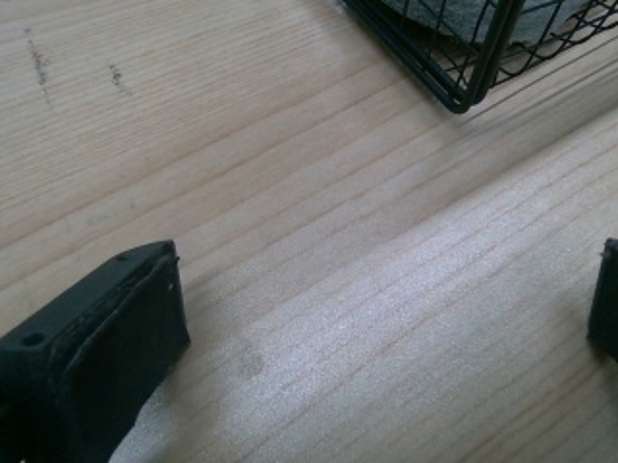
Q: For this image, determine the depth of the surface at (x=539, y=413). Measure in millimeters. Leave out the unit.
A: 87
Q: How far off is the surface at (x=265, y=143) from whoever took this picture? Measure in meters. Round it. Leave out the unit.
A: 0.13
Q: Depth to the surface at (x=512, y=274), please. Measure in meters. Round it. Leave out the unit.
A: 0.10
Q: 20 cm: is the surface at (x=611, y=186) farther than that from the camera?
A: No
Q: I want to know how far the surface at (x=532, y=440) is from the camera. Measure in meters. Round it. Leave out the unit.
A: 0.08
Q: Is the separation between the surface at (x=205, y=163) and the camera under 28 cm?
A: Yes
